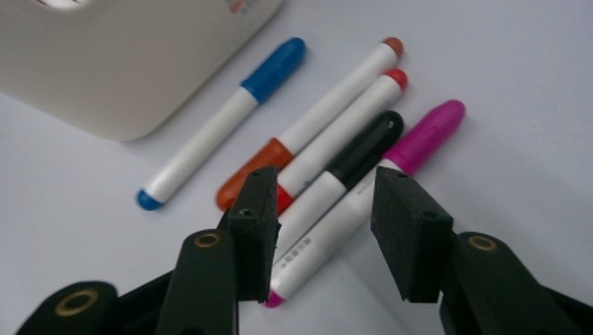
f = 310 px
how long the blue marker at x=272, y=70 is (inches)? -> 5.3
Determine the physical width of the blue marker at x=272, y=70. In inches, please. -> 0.5
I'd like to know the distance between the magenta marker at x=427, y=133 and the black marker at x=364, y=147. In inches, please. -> 1.2
